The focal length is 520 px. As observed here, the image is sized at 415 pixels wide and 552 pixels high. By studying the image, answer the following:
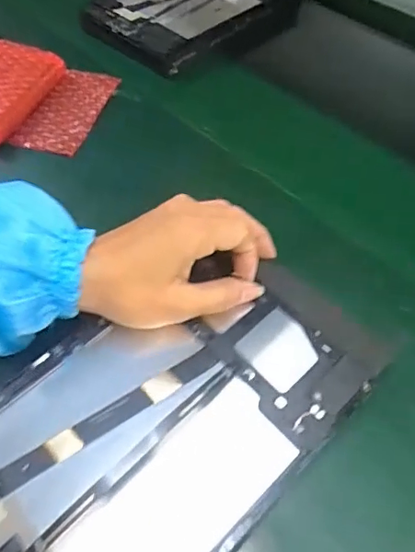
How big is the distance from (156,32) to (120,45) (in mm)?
44

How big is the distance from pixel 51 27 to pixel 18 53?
0.526ft

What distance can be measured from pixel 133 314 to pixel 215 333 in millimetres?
54

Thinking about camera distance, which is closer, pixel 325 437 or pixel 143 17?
pixel 325 437

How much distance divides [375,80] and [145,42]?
28.7cm

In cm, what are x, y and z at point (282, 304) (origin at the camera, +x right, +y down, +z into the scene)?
(4.8, 1.7, 33.9)

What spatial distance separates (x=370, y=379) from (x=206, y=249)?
123mm

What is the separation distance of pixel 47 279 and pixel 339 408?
0.182 m

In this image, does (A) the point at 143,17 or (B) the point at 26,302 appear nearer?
(B) the point at 26,302

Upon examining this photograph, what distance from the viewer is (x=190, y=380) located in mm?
310

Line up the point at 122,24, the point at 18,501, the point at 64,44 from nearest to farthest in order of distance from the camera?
1. the point at 18,501
2. the point at 122,24
3. the point at 64,44

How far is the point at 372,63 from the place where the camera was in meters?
0.612

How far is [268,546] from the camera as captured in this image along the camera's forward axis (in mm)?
300

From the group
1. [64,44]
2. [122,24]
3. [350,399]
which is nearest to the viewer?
[350,399]

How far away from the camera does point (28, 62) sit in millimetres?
480

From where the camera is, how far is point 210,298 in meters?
0.322

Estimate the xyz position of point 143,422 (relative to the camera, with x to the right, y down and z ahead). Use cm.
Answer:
(-3.7, 8.2, 29.7)

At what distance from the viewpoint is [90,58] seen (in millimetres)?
584

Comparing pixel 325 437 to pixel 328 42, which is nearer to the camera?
pixel 325 437

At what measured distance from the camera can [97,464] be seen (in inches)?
11.33

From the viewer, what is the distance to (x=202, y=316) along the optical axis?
32.5 centimetres

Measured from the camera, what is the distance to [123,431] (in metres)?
0.295

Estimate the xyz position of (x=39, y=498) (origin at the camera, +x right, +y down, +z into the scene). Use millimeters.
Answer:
(-89, 115, 276)
